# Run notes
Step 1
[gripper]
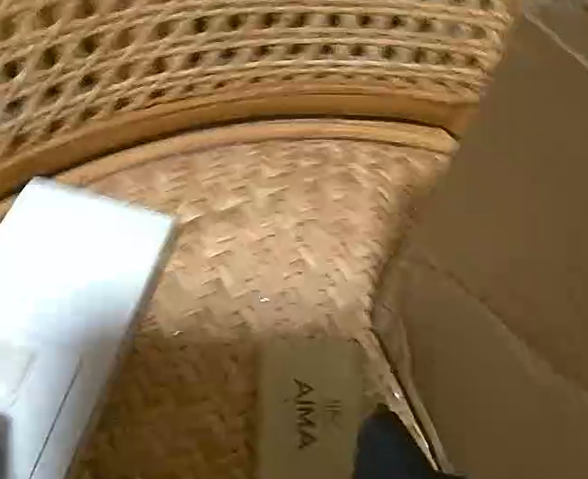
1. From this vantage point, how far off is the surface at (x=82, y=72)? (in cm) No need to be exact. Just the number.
17
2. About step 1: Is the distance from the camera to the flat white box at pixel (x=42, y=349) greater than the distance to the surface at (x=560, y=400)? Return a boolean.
true
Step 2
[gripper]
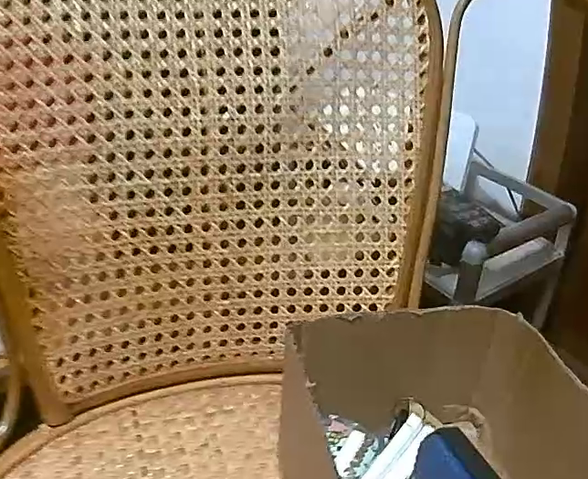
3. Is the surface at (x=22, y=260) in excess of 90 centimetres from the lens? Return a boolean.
false
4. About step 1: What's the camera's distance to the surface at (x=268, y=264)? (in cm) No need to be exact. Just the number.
18
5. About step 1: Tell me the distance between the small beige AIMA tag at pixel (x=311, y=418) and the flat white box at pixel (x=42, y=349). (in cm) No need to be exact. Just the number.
7
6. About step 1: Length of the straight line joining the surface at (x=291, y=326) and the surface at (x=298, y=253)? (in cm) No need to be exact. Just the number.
3
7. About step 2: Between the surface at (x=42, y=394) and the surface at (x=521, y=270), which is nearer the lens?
surface at (x=42, y=394)
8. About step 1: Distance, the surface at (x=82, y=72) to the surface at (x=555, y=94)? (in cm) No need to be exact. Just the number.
14
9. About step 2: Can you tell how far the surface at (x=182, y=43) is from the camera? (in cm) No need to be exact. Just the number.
38
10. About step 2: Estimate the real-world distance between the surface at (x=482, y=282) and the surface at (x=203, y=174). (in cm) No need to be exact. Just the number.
55
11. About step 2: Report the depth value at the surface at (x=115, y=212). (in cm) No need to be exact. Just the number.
39
